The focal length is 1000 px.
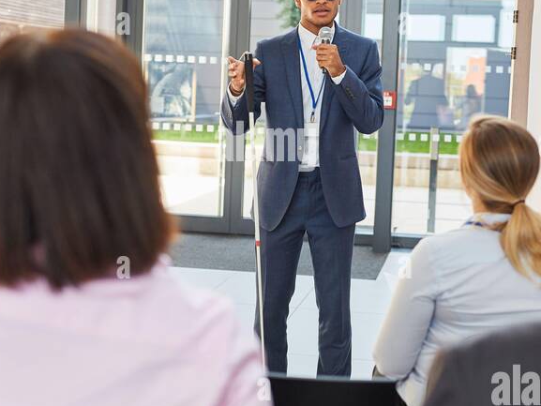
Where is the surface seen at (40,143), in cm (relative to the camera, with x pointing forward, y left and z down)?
(101, 23, -6)

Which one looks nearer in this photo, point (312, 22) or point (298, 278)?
point (312, 22)

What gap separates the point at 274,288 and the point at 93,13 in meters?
4.74

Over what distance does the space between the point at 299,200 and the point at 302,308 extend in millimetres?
2264

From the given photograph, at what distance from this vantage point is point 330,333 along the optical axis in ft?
11.5

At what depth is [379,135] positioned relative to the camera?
7.46 metres

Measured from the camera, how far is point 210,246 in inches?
292

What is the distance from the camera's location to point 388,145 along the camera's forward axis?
7414 millimetres

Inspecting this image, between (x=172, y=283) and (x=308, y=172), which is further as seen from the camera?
(x=308, y=172)

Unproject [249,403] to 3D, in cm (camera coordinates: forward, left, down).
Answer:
(102, 2, 20)

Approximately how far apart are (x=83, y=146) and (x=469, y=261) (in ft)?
4.21

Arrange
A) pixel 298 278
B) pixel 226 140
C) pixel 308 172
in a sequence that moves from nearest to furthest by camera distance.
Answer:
pixel 308 172, pixel 298 278, pixel 226 140

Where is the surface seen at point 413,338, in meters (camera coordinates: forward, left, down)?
(2.22, -0.32, 0.30)

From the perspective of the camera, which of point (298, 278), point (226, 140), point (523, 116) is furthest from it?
point (226, 140)

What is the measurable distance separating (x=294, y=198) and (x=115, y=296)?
8.18 ft

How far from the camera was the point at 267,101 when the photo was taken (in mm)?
3624

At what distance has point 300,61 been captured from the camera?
3602 millimetres

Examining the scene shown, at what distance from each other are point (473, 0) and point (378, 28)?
733 mm

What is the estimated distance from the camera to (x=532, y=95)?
5.19 meters

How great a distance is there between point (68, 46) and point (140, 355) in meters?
0.33

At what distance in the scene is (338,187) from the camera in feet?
11.4

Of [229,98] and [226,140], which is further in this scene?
[226,140]

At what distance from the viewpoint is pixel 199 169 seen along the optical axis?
7959mm
